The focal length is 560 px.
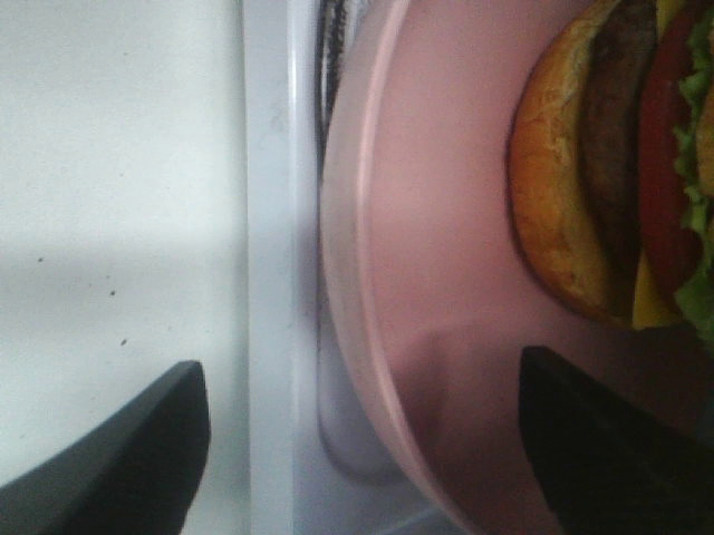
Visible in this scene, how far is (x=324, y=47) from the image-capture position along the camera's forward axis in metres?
0.137

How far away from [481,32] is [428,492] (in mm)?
121

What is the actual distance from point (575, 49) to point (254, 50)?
88mm

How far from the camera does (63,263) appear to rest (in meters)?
0.153

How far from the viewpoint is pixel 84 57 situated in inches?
5.92

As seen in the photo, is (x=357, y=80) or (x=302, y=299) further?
(x=302, y=299)

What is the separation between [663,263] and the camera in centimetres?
13.8

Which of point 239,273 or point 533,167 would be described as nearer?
point 533,167

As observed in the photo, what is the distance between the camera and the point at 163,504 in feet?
0.336

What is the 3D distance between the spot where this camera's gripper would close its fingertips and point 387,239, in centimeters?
4.4

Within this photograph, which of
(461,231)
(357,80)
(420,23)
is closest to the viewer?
(357,80)

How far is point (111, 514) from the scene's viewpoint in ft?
0.259

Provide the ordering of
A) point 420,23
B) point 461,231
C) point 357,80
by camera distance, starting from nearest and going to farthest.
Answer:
point 357,80
point 420,23
point 461,231

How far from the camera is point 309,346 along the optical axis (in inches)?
5.98

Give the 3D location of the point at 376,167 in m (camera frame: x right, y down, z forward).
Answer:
(0.005, -0.020, 0.141)

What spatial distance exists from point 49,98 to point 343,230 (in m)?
0.092

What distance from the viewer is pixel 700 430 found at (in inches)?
8.48

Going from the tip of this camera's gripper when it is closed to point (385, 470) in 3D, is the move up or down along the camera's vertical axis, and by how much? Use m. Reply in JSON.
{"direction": "down", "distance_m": 0.039}

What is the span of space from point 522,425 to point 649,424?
0.027 m

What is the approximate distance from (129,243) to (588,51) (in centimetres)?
14.0

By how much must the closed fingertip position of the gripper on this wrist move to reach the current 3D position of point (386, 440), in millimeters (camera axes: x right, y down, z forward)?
(6, 12, 5)

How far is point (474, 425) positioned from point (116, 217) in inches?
4.76

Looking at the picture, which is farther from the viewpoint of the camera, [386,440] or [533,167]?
[533,167]

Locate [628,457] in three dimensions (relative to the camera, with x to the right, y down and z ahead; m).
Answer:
(0.039, 0.031, 0.082)

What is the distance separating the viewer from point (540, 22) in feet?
0.552

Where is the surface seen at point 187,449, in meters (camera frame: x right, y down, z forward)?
(-0.035, 0.042, 0.116)

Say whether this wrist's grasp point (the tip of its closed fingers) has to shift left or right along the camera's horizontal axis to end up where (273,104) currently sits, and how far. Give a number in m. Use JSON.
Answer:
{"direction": "left", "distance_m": 0.022}
